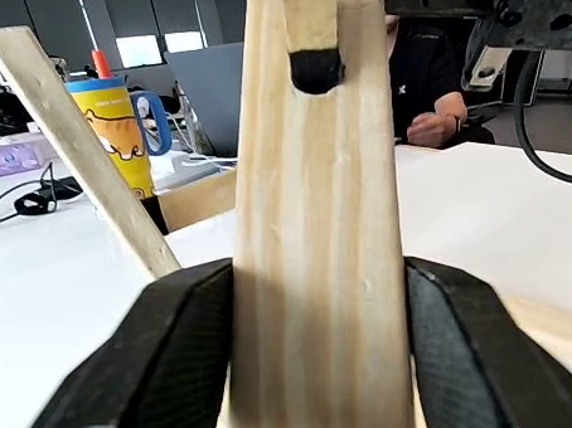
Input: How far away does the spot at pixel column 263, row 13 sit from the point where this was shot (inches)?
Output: approx. 4.3 inches
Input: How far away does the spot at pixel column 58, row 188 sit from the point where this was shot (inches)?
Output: approx. 30.3 inches
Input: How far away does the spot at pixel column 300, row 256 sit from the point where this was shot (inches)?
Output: approx. 3.4 inches
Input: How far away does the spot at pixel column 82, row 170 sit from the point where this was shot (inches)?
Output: approx. 7.2 inches
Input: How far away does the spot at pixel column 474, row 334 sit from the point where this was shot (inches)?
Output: approx. 2.2 inches
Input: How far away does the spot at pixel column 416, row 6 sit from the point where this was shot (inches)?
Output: approx. 6.2 inches
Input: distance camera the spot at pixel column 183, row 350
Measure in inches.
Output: approx. 2.5 inches
